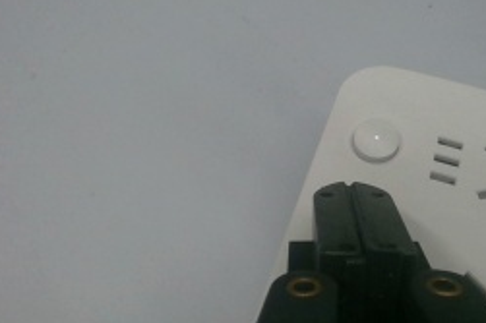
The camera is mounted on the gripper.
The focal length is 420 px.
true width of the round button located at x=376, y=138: 0.015 m
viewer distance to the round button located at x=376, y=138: 0.132 m
